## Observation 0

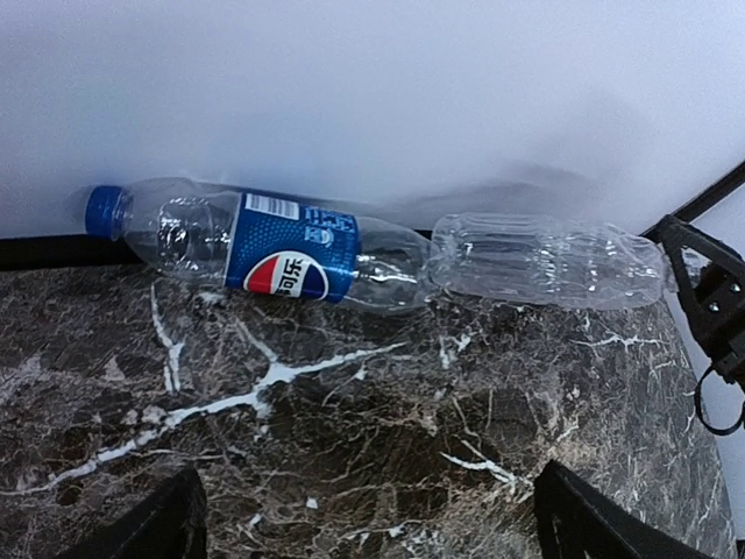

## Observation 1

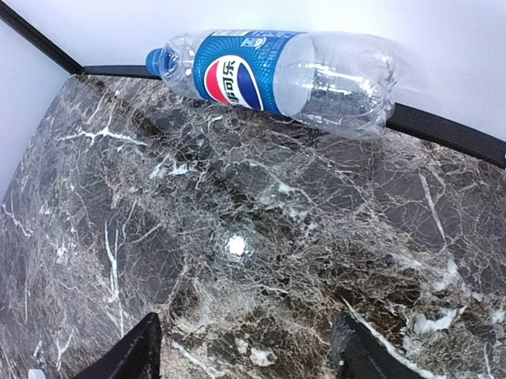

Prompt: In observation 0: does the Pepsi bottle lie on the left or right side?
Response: left

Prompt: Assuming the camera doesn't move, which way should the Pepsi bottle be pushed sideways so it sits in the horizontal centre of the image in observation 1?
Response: left

